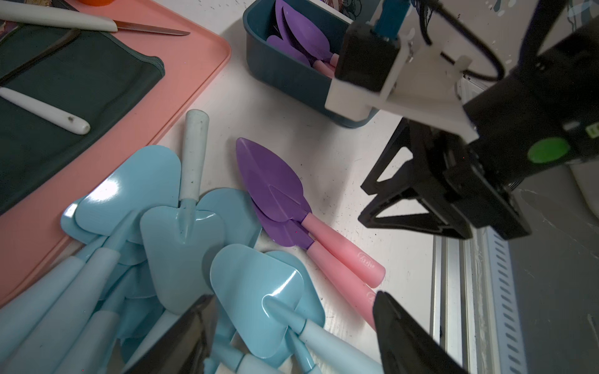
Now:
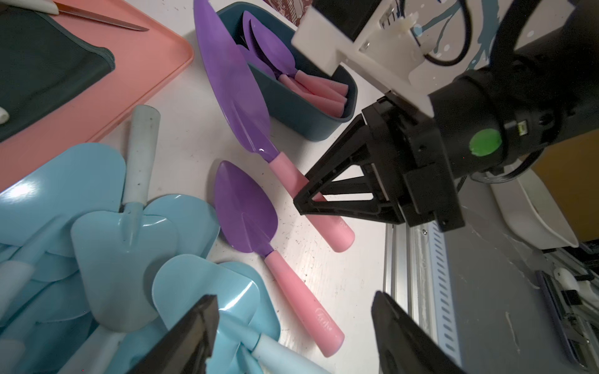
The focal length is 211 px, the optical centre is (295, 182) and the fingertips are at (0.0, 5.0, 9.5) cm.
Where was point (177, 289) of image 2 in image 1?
[230, 276]
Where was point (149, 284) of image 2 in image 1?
[207, 270]
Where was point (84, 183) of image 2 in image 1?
[148, 182]
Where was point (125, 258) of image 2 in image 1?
[183, 249]
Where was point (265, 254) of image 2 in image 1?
[306, 247]
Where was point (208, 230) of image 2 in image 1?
[253, 222]
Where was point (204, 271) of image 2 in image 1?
[252, 259]
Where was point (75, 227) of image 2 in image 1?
[143, 221]
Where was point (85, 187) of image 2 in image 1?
[149, 185]
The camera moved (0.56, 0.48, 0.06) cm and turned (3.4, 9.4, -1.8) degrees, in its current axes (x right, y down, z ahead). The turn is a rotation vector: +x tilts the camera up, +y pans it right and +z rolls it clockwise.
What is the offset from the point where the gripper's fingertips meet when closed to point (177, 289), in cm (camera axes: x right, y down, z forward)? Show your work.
In image 1: (230, 276)
Lens distortion: small
Without the rotation = (230, 276) rotated by (-3.4, -9.4, 1.8) degrees = (183, 296)
Shift in y = 296 - 289 = 7 px, too small to triangulate
Depth: about 16.4 cm
Right of the camera: about -9.2 cm
Down from the camera: about 7.8 cm
From the fingertips = (right, down, depth) - fingertips = (-9.2, 7.8, 16.4) - (0.0, 5.0, 9.5) = (-9.2, 2.8, 6.9) cm
Would the fingertips close on that exact spot? no
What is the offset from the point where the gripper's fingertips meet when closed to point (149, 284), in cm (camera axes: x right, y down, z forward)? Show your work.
In image 1: (207, 270)
Lens distortion: small
Without the rotation = (207, 270) rotated by (-3.4, -9.4, 1.8) degrees = (156, 290)
Shift in x = 156 - 149 = 7 px, too small to triangulate
Depth: about 16.4 cm
Right of the camera: about -11.4 cm
Down from the camera: about 7.5 cm
From the fingertips = (right, down, depth) - fingertips = (-11.4, 7.5, 16.4) - (0.0, 5.0, 9.5) = (-11.4, 2.5, 6.9) cm
Would the fingertips close on that exact spot? no
